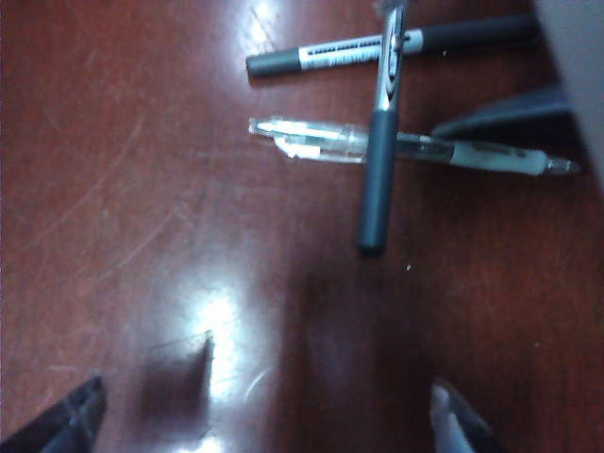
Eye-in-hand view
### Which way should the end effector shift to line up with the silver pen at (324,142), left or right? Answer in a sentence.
Measured against the claw, the silver pen at (324,142) lies right.

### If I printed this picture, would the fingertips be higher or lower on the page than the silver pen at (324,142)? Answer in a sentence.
In the picture, the fingertips appear lower than the silver pen at (324,142).

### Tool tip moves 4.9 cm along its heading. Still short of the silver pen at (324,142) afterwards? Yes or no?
Yes.

